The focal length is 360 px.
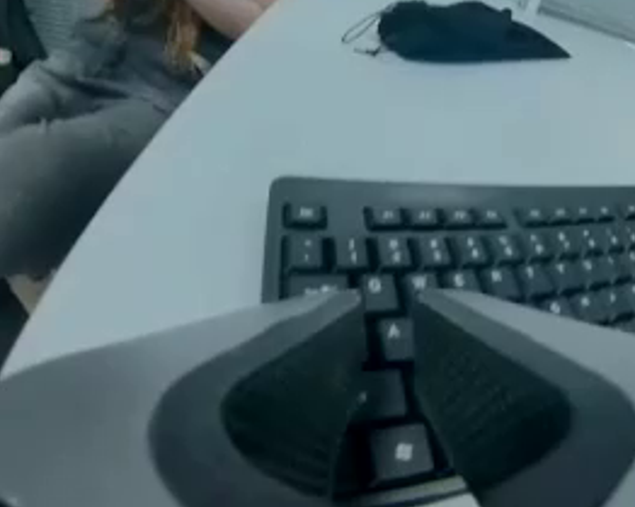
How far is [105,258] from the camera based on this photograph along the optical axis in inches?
6.25

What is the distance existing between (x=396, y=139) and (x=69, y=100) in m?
0.524

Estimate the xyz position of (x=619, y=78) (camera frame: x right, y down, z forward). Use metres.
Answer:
(0.474, -0.243, 0.407)

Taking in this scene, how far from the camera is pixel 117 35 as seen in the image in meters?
0.473

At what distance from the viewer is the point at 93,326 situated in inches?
5.56

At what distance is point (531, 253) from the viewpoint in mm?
156

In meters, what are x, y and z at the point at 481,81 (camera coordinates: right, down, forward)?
(0.165, -0.168, 0.315)

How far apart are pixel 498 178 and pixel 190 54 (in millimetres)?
481

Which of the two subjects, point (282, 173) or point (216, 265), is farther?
point (282, 173)

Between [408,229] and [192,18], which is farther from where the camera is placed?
[192,18]

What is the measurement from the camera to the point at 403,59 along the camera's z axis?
0.323m

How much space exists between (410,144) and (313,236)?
0.117 m

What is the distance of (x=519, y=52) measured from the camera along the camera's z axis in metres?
0.382

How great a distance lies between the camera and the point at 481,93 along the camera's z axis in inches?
11.69

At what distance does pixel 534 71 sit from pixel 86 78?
2.106ft

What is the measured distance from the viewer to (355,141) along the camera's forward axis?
228 millimetres

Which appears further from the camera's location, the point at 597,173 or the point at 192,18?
the point at 192,18

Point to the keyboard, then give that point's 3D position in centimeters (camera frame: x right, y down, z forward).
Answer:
[556, 251], at (11.3, 0.5, 15.8)
